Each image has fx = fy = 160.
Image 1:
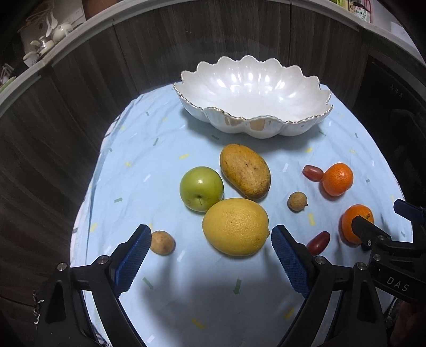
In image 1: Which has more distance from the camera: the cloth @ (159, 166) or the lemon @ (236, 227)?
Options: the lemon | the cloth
the cloth
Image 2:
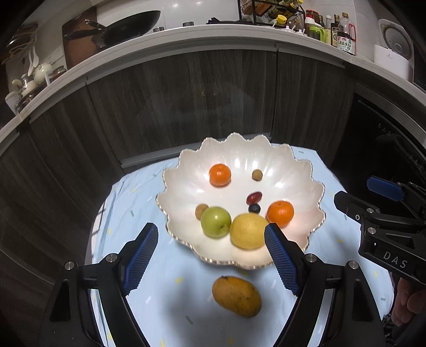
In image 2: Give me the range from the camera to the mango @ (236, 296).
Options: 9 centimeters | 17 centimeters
17 centimeters
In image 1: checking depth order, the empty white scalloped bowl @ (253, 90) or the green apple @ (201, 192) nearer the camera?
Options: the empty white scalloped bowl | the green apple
the green apple
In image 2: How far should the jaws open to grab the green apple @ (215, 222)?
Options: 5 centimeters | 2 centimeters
5 centimeters
